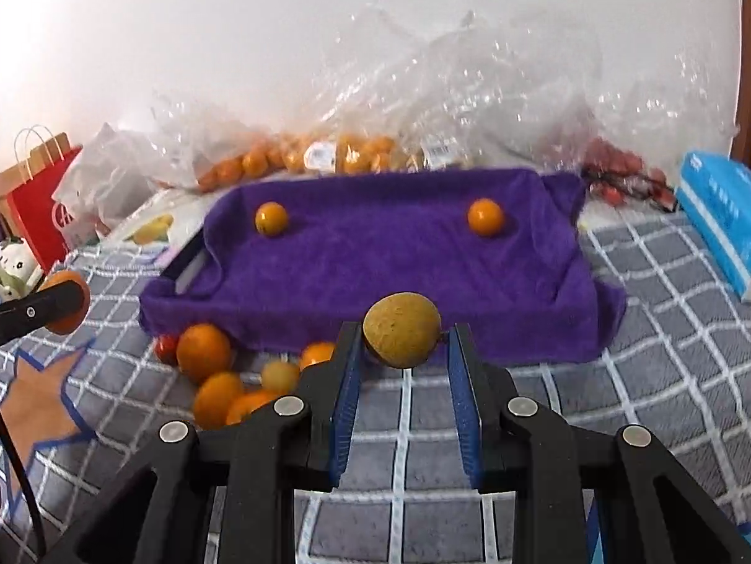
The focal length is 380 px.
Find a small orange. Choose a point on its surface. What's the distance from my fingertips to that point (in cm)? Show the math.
Where the fingertips would meet: at (409, 342), depth ≈ 12.9 cm
Small orange: at (486, 219), depth ≈ 32.4 cm
Ahead = object depth − fingertip depth = 32.4 − 12.9 = 19.5 cm
Right of the fingertips ≈ 6.8 cm
Down from the fingertips ≈ -5.2 cm
Straight-line distance = √(ahead² + right² + down²) = √(19.5² + 6.8² + (-5.2)²) = 21.3 cm
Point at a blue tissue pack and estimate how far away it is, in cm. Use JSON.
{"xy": [730, 191], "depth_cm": 23.9}
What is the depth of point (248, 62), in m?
0.541
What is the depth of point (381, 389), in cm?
21.9
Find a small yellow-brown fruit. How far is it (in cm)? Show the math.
Position in the image: (403, 322)
Edges: (378, 357), (428, 299)
Span in pixels = √((428 − 378)² + (357 − 299)²) = 77 px
Physical span ≈ 2.4 cm
Depth = focal length × physical span / span in pixels = 380 × 2.4 / 77 = 11.8 cm
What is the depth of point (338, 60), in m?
0.455
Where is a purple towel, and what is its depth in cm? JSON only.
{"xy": [362, 238], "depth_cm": 35.6}
